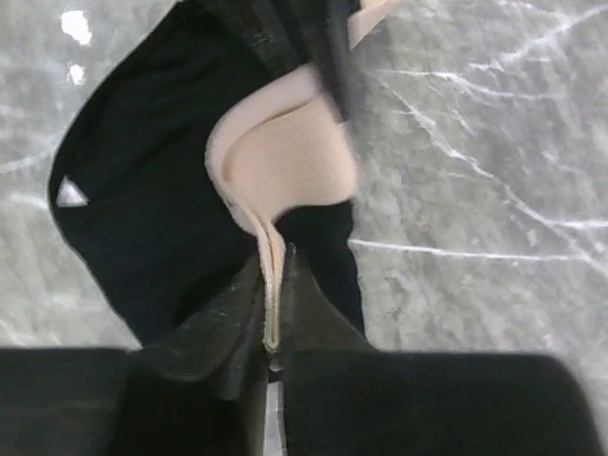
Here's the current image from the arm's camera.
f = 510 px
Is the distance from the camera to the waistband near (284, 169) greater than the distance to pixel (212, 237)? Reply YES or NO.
NO

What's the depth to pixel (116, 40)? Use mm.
roughly 295 millimetres

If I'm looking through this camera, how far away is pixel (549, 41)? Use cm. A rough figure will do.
roughly 31 centimetres

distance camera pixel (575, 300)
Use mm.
roughly 294 millimetres

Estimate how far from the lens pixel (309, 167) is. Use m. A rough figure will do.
roughly 0.14 metres

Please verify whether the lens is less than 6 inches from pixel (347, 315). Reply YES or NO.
NO

